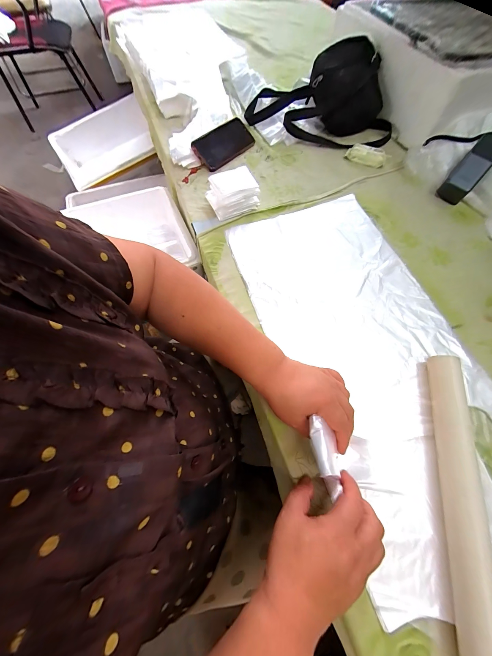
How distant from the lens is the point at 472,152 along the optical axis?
19.39 inches

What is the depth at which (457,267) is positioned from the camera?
0.462 meters

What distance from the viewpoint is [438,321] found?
0.414 metres

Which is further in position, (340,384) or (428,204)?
(428,204)

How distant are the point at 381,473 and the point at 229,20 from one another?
1528 mm

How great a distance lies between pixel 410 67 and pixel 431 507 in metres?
0.795

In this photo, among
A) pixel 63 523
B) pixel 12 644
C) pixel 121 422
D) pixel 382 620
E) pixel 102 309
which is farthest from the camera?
pixel 382 620

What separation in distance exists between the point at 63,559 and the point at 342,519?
0.243 m

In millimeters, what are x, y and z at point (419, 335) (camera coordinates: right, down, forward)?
(294, 13, 405)

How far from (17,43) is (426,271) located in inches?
91.99

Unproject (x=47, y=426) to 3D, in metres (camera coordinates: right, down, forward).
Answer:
(-0.121, 0.060, 0.146)

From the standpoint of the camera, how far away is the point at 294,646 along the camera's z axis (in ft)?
0.643

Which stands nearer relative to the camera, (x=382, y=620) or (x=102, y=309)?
(x=102, y=309)

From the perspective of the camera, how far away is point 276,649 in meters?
0.194

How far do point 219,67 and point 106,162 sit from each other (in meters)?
1.026

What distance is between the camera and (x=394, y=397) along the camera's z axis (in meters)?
0.356

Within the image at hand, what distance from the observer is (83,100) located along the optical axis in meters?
1.732

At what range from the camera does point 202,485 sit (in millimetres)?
263

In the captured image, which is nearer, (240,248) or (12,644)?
(12,644)

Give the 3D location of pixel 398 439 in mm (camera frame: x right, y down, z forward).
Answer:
(213, 155, 335)

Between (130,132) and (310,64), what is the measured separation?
2.977 feet

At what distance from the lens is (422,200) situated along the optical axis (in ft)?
1.762

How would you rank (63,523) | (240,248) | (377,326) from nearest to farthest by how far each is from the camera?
(63,523)
(377,326)
(240,248)
